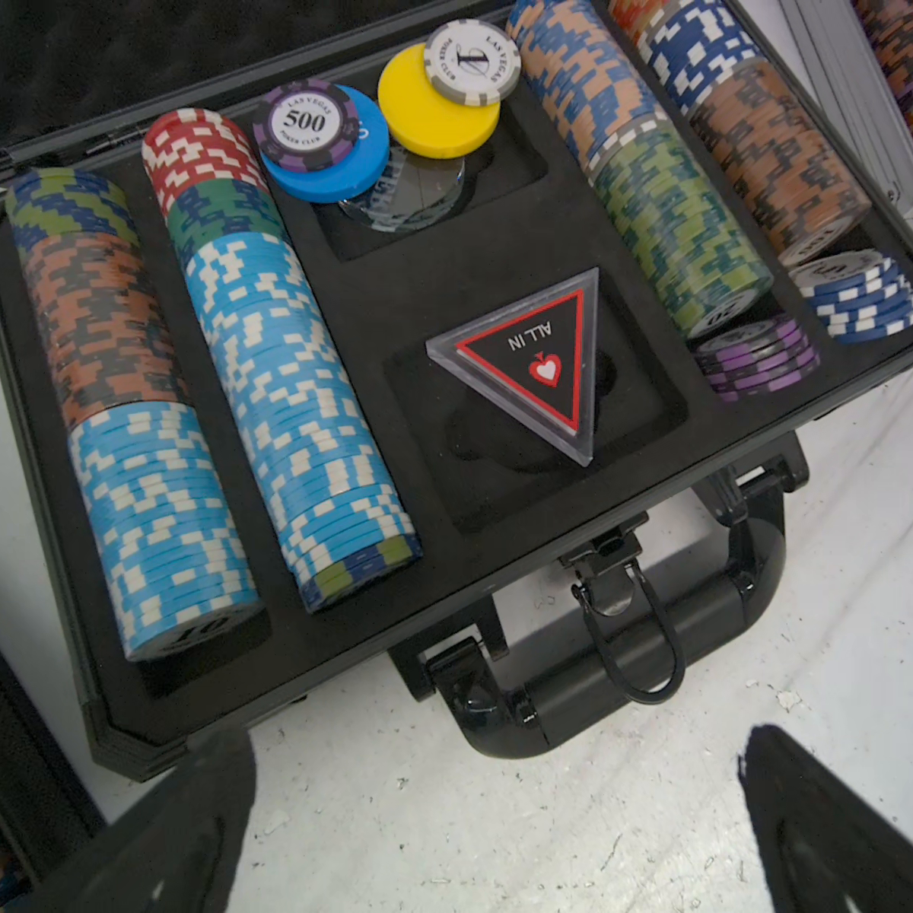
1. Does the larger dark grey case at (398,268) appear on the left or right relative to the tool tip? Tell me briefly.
Pretty sure it's left.
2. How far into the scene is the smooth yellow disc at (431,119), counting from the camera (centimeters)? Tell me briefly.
That's 20.1 cm.
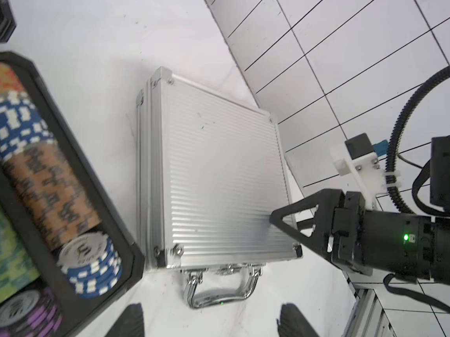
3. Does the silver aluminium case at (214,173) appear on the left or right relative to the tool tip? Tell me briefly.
Pretty sure it's right.
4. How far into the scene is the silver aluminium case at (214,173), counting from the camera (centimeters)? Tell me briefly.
That's 29.8 cm.
